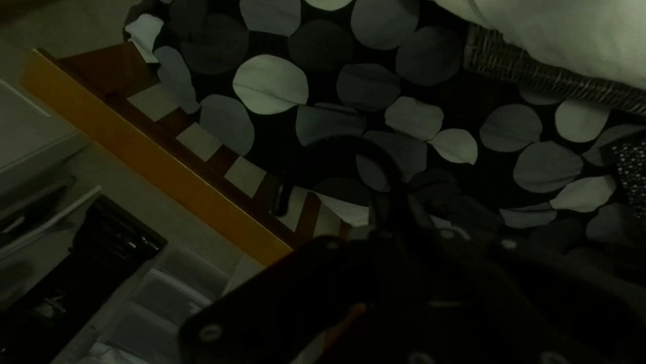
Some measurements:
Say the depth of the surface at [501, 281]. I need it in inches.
It's about 3.8 in away.
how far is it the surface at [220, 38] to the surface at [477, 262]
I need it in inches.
About 22.0 in, straight-line.
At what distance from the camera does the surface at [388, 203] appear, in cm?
15.8 cm from the camera.
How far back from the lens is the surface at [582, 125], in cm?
Close to 55.5 cm.
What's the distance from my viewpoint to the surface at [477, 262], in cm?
Maybe 10.6 cm.
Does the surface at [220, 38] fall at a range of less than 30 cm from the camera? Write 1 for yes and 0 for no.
0
